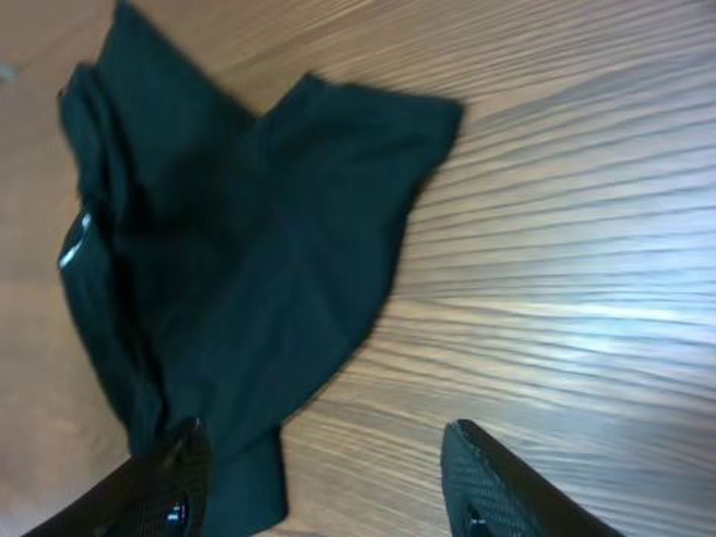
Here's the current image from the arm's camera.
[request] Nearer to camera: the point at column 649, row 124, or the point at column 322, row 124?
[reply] the point at column 649, row 124
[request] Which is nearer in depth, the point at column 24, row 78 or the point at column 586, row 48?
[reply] the point at column 586, row 48
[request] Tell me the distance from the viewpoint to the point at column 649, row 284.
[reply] 23.8 centimetres
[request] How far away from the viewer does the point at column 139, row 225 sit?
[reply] 49.7 centimetres
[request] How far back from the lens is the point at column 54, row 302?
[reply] 61.5 centimetres
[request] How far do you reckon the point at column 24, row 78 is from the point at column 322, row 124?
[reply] 71.5 centimetres
